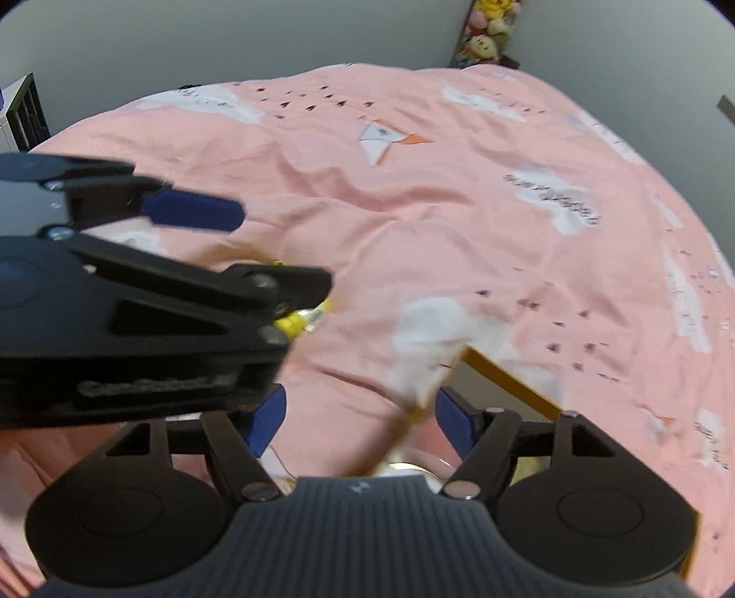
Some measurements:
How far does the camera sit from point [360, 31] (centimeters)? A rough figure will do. 119 cm
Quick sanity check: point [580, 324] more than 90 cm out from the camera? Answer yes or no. no
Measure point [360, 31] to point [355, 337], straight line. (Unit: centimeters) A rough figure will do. 156 cm
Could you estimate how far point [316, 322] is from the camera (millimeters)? 315 mm
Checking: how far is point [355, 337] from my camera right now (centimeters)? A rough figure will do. 30 cm
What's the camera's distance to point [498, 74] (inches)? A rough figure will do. 32 in
